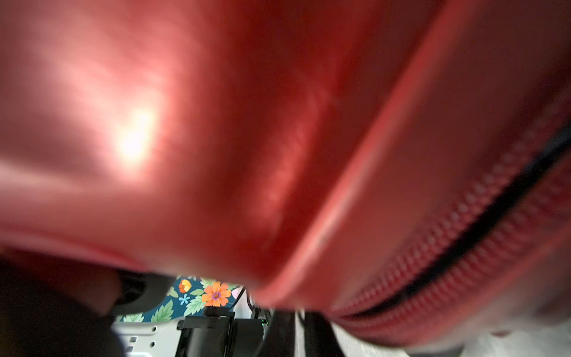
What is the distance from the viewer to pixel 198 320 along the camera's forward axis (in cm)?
33.6

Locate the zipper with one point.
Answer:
(463, 241)

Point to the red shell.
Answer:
[216, 123]

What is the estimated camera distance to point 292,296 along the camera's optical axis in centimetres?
5.7

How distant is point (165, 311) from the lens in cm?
59.5

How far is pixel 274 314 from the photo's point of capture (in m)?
0.069

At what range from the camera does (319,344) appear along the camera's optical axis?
0.058 meters

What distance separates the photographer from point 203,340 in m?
0.320

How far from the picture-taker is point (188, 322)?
332 mm

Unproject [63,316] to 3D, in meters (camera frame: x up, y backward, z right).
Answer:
(-0.034, -0.050, -0.059)

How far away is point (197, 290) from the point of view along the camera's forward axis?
0.648 m
